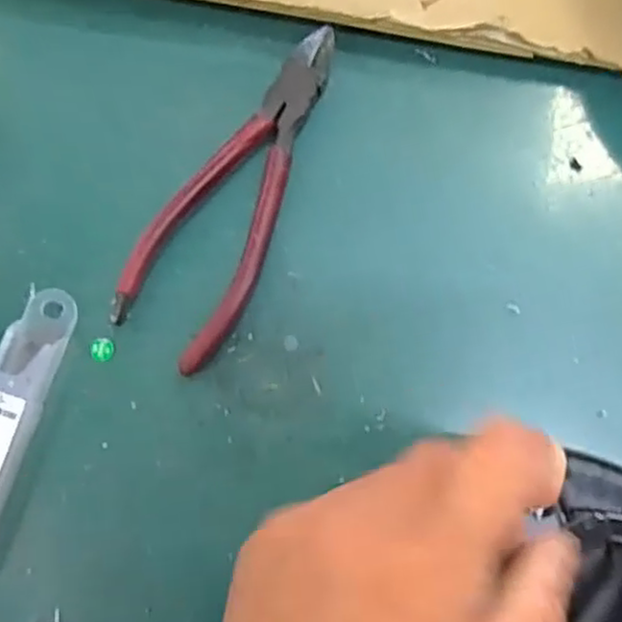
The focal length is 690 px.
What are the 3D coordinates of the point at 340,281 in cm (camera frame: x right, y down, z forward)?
(1.3, -1.2, 29.8)

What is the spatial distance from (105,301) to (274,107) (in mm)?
111

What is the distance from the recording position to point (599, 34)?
0.965ft

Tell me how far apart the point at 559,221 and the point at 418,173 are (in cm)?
6.3

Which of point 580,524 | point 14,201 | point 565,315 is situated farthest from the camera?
point 14,201

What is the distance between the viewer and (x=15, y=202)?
12.48 inches

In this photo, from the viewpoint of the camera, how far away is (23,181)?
320 mm

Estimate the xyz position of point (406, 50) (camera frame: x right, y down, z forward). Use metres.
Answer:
(0.042, -0.113, 0.310)

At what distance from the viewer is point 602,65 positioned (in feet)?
0.97

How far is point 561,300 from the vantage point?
0.948 feet

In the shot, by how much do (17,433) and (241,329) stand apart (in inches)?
4.03

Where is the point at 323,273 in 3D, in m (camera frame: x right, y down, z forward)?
(0.006, -0.016, 0.299)

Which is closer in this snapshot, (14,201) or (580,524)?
(580,524)

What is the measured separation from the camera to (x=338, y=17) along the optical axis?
1.004ft

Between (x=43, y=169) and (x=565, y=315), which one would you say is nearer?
(x=565, y=315)

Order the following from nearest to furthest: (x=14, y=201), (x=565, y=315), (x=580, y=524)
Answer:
(x=580, y=524)
(x=565, y=315)
(x=14, y=201)

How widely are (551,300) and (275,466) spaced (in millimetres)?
135

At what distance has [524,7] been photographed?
0.976 feet

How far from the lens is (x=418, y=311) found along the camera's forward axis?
0.29 m

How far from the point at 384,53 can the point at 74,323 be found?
0.18 meters

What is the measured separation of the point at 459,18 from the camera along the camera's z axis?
0.30 meters

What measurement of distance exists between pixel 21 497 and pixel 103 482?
35 mm
